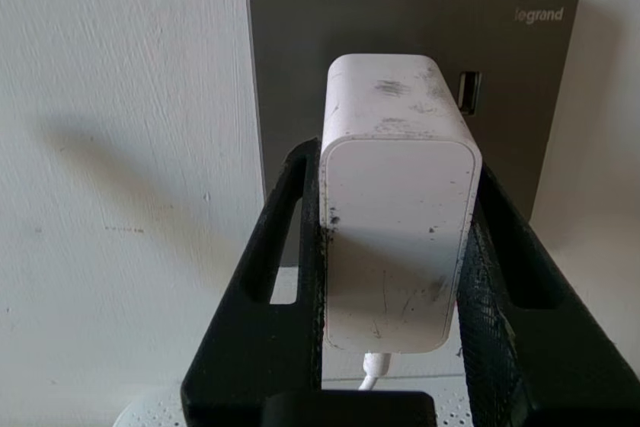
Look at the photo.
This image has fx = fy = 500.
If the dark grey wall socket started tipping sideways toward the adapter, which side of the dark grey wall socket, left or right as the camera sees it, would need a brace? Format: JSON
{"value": "left"}

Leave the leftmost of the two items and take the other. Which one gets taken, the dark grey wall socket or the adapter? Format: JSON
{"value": "the dark grey wall socket"}

